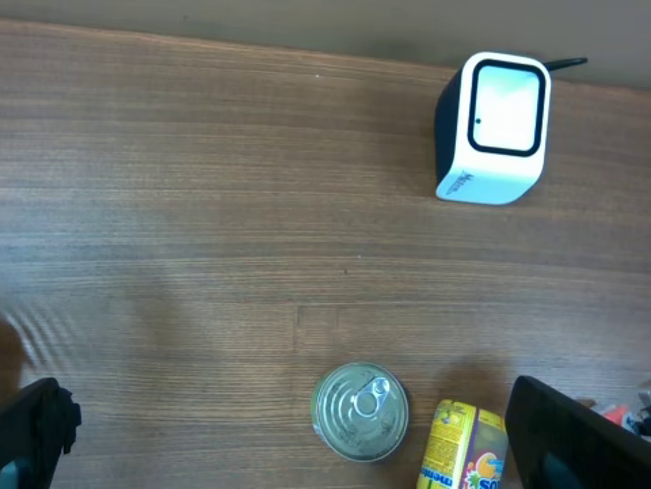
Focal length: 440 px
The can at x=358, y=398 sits 35 centimetres from the camera.
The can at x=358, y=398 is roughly 8 centimetres across.
